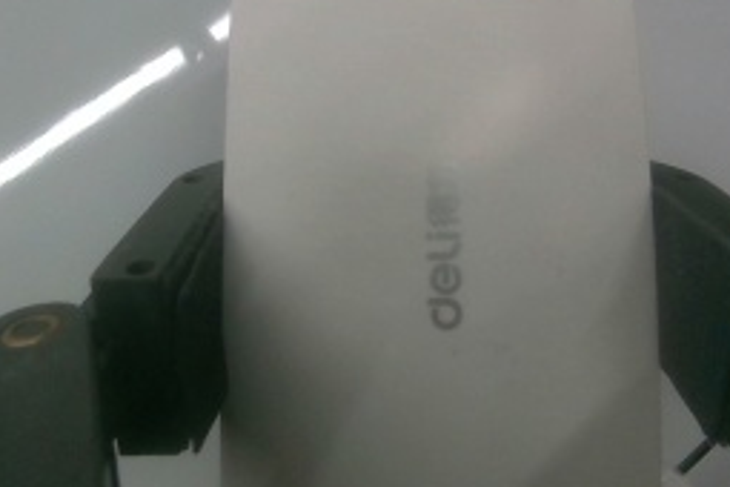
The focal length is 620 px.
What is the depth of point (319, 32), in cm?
9.1
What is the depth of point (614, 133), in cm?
9.1
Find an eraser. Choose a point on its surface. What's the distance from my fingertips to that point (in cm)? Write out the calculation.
Where the fingertips would meet: pixel (428, 199), depth: about 11.2 cm
Eraser: pixel (430, 136), depth: about 8.9 cm
Forward = object depth - fingertip depth = 8.9 - 11.2 = -2.3 cm
Right of the fingertips: about -0.2 cm
Down from the fingertips: about -1.0 cm
Distance = sqrt(forward^2 + right^2 + down^2) = sqrt((-2.3)^2 + (-0.2)^2 + (-1.0)^2) = 2.5 cm
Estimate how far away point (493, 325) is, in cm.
8.6
